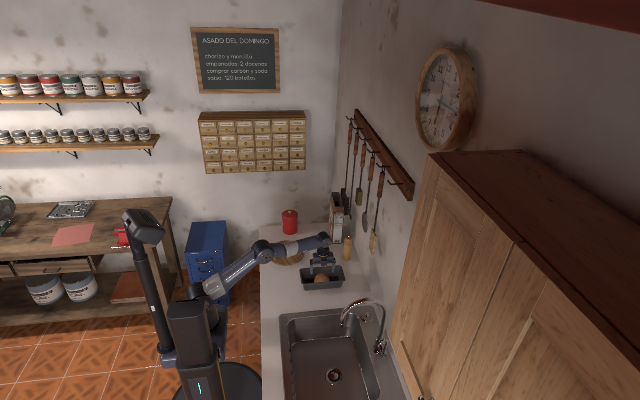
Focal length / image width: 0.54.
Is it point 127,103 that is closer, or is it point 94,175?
point 127,103

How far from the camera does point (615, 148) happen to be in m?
0.57

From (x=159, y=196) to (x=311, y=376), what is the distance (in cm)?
189.1

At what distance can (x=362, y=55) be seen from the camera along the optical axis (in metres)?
1.94

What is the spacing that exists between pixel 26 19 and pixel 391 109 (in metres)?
2.23

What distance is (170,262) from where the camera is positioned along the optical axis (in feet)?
9.96

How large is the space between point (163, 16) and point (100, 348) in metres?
2.39

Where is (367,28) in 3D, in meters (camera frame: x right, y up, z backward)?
(0.244, 0.881, -1.824)

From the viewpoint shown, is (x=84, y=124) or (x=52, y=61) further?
(x=84, y=124)

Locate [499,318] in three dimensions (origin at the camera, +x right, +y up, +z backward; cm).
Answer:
(27.2, -18.0, -53.9)

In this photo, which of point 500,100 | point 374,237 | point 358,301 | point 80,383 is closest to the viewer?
point 500,100

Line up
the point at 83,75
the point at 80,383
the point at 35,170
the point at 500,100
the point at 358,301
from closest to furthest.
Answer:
the point at 500,100 < the point at 358,301 < the point at 83,75 < the point at 80,383 < the point at 35,170

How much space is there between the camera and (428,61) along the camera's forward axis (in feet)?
3.60

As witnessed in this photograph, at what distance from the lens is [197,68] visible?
237.8cm

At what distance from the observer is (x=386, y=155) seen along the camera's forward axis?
158.4cm

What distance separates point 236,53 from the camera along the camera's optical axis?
2.37 m

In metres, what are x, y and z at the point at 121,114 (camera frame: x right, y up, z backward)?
(-1.383, 0.595, -2.473)

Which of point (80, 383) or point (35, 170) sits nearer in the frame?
point (80, 383)

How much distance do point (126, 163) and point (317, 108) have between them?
4.893 ft

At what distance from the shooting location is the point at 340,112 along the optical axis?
2552mm

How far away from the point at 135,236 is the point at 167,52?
1.57 metres

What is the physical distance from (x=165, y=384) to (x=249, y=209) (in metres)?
1.41

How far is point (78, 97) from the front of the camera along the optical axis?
7.235 feet
